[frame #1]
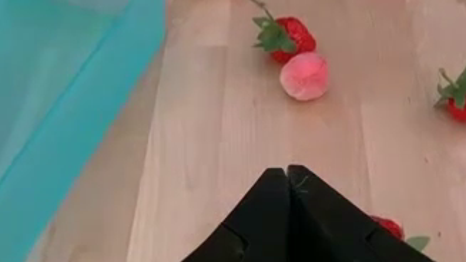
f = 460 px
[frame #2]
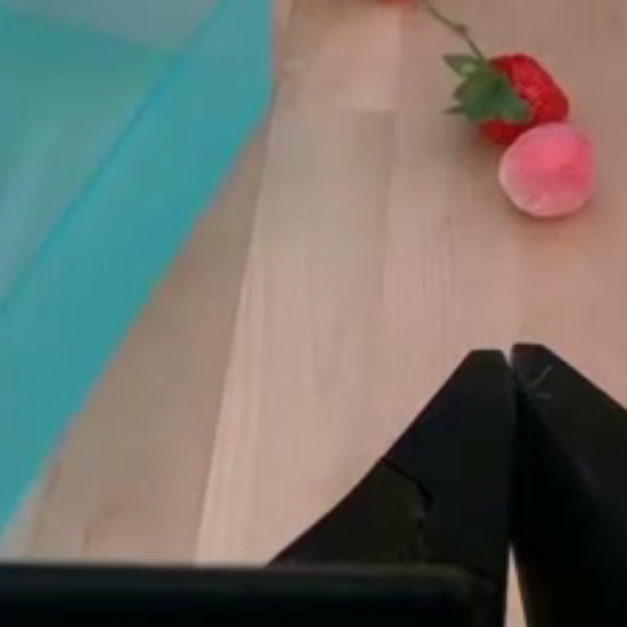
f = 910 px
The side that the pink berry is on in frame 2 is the right.
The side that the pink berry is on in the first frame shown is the right.
